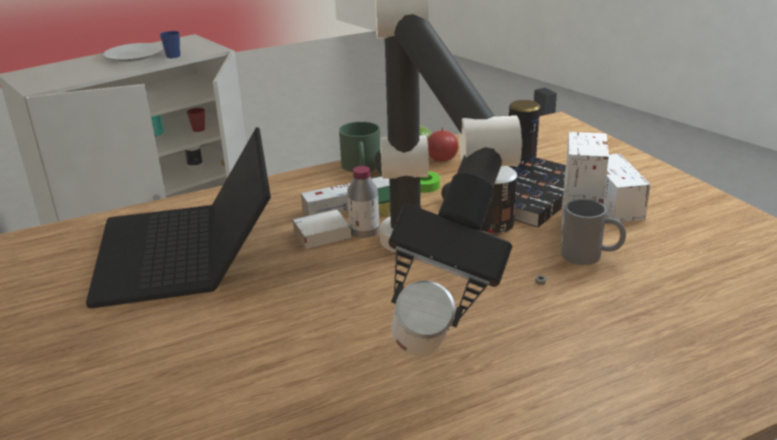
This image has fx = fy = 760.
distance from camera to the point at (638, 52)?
4.32 metres or so.

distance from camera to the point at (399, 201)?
1.30 metres or so.

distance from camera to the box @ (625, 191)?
1.37 metres or so.

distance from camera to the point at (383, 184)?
1.49 metres or so.

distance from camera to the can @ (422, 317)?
0.92 metres or so.

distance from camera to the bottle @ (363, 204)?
1.35 metres or so.

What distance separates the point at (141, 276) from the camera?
Estimated at 1.27 metres.

